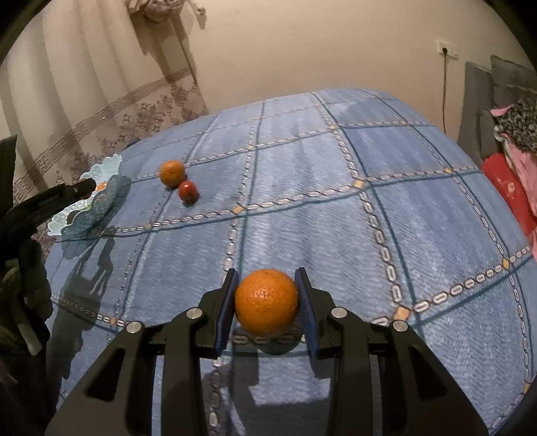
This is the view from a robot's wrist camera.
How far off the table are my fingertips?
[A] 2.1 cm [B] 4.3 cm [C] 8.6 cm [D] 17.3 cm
A
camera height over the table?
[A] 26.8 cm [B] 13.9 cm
B
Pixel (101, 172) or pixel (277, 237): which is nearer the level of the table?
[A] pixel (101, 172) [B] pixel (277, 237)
B
